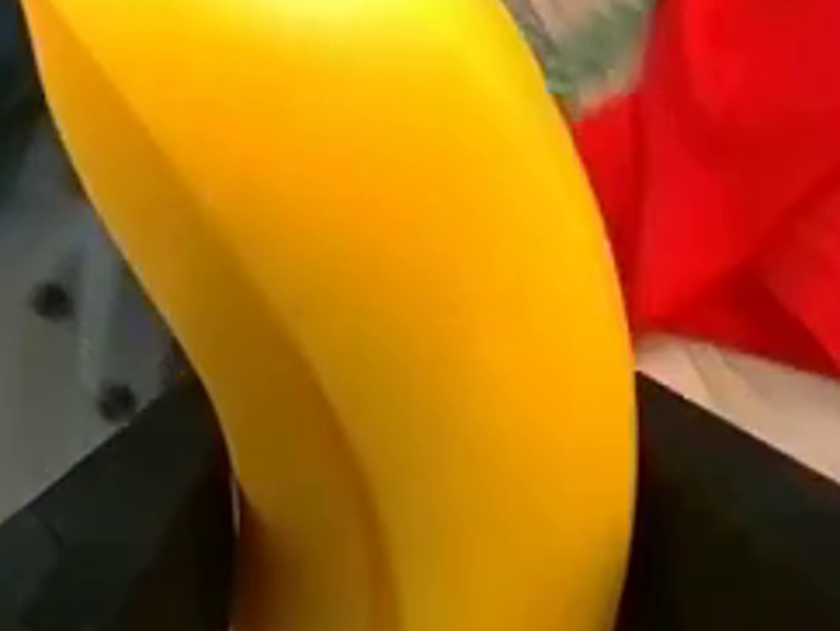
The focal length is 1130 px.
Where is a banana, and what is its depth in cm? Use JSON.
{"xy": [289, 78], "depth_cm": 7.2}
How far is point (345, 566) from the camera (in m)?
0.086
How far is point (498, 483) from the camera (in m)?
0.080
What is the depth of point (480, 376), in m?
0.077
